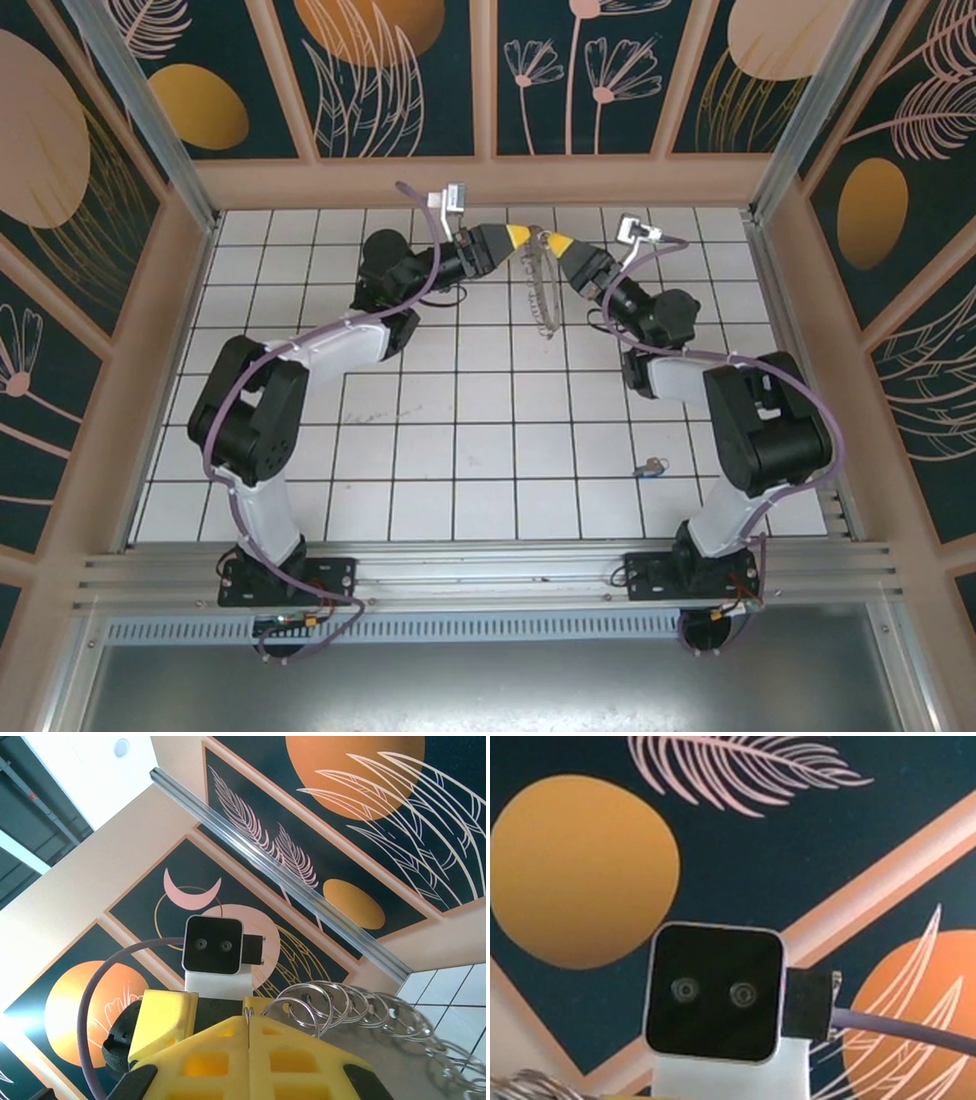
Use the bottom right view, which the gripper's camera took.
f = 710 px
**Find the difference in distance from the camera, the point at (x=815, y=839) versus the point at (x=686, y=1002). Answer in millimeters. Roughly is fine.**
432 mm.

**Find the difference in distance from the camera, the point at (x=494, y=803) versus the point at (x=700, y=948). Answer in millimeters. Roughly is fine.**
433 mm.

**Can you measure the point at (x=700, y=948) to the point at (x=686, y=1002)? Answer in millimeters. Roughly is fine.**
17 mm.

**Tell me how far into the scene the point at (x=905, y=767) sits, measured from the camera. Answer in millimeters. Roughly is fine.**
645 mm.

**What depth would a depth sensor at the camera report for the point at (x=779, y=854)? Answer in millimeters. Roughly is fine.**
654 mm.

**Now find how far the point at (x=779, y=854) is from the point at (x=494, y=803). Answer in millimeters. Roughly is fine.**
266 mm.

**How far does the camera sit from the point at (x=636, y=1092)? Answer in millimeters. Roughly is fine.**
673 mm.

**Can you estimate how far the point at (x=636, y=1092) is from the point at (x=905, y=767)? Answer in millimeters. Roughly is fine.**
392 mm.

